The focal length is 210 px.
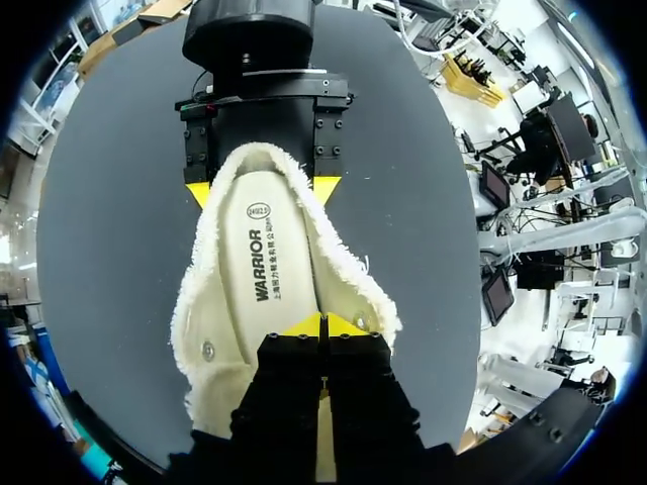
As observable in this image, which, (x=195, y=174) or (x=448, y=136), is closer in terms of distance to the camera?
(x=195, y=174)

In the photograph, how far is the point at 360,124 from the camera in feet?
0.663

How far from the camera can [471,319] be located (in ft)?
0.685

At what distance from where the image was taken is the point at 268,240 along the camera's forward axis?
0.479ft

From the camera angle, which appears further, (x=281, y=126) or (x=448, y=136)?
(x=448, y=136)

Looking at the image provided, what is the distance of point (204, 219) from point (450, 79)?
2.197m

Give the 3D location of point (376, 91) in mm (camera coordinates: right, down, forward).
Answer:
(63, -181, 216)

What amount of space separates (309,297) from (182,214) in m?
0.129

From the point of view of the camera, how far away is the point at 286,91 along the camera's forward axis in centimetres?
11.6

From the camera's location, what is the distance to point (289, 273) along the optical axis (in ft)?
0.481

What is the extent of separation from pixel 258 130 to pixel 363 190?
0.378 feet

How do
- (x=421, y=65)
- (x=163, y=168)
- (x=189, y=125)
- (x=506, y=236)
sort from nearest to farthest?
(x=189, y=125) < (x=163, y=168) < (x=506, y=236) < (x=421, y=65)

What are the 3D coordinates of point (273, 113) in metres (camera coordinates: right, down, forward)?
(-0.052, -0.123, 0.183)

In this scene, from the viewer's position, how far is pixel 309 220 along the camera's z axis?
0.429 ft

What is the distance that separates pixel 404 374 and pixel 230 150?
28.3cm

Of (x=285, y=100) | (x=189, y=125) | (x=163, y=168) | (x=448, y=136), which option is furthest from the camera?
(x=448, y=136)

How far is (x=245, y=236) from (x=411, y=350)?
19.2cm

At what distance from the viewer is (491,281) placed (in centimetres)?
75.2

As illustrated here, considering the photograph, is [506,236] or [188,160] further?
[506,236]

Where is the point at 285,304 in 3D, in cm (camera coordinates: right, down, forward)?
(-2.8, 4.8, 14.3)

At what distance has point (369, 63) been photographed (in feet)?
0.733

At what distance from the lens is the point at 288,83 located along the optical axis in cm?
11.4

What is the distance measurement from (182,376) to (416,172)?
31.6cm
